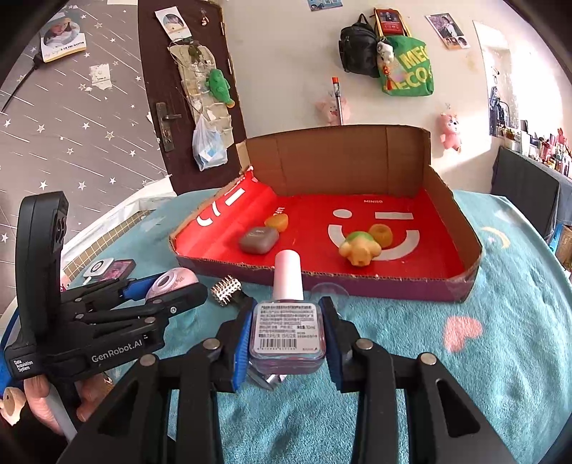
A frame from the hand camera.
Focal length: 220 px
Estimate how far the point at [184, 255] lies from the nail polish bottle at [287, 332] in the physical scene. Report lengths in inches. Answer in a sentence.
The 3D distance between the nail polish bottle at [287, 332] and the point at [184, 255] comes to 9.4 inches.
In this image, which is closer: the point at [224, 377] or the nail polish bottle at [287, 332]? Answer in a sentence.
The point at [224, 377] and the nail polish bottle at [287, 332] differ in depth, and the closer of them is the point at [224, 377].
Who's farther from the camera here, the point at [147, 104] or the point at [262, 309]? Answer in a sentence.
Comparing the point at [147, 104] with the point at [262, 309], the object at greater depth is the point at [147, 104].
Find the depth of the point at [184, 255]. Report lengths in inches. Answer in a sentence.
The camera is separated from the point at [184, 255] by 11.2 inches.
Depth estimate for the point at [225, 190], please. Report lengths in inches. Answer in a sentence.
The camera's distance to the point at [225, 190] comes out to 14.8 inches.
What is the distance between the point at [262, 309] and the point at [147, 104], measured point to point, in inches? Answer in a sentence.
From the point at [262, 309] to the point at [147, 104] it is 39.4 inches.
